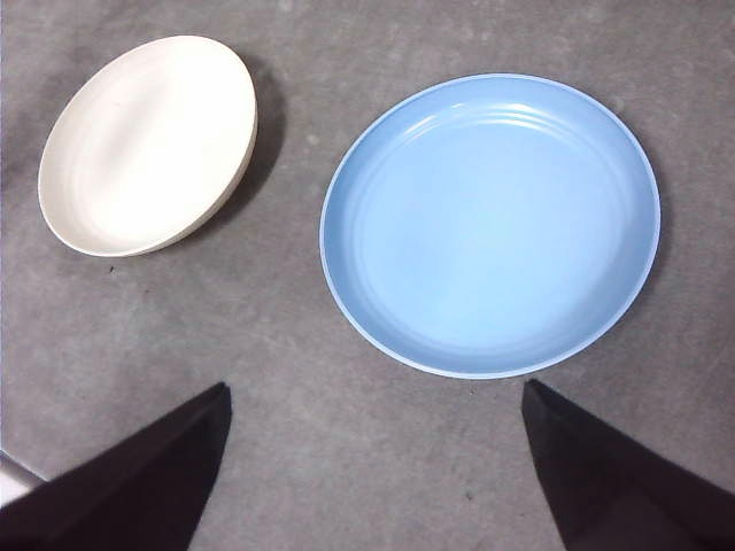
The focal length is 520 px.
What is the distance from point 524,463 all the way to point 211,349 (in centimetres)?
21.5

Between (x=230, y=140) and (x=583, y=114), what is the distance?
25.9cm

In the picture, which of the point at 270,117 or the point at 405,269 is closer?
the point at 405,269

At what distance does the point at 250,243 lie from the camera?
0.381 metres

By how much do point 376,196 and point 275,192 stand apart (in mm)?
86

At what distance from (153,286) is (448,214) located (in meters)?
0.228

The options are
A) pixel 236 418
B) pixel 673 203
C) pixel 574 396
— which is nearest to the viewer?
pixel 574 396

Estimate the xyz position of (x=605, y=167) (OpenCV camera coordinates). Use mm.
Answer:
(138, -64, 313)

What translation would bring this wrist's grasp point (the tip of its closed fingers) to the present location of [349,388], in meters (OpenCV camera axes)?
(-0.018, 0.042, 0.200)

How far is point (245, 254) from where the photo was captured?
37.9cm

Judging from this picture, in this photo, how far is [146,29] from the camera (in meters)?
0.504

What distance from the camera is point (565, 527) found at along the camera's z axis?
102 millimetres

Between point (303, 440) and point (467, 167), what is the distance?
0.205 metres

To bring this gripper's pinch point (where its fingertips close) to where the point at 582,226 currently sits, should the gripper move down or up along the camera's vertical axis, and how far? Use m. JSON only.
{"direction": "up", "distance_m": 0.058}

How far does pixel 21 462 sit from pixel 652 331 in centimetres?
42.8

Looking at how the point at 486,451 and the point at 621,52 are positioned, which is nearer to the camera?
the point at 486,451

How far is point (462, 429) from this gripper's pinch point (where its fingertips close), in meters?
0.190

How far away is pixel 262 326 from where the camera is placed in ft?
1.163

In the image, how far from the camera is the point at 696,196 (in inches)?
12.07

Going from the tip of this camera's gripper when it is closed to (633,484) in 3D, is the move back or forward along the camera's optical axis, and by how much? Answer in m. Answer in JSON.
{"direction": "back", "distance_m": 0.045}

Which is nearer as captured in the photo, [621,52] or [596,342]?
[596,342]

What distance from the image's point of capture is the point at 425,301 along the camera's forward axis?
0.321 meters

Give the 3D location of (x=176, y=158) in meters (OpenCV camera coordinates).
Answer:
(-0.161, -0.092, 0.418)

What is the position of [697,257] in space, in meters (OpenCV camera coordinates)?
(0.182, -0.009, 0.295)

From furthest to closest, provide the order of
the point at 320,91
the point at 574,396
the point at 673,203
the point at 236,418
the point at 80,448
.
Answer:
the point at 320,91 → the point at 80,448 → the point at 236,418 → the point at 673,203 → the point at 574,396

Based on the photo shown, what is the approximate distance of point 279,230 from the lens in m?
0.378

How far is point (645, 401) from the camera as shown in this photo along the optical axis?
0.908 feet
